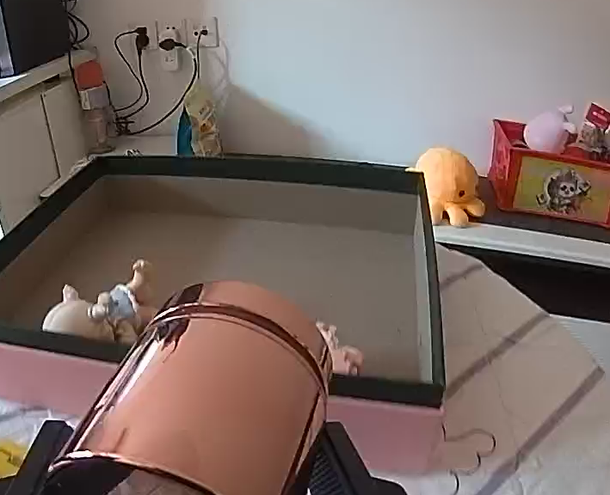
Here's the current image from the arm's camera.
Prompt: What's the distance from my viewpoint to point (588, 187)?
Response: The camera is 113.0 cm from point (588, 187).

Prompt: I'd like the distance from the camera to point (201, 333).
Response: I'd estimate 10.8 cm.

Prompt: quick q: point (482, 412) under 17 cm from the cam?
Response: No

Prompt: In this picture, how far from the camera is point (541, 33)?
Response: Its depth is about 118.0 cm.

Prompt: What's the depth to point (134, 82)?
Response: Around 138.3 cm.

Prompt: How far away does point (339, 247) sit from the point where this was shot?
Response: The camera is 41.3 cm from point (339, 247).

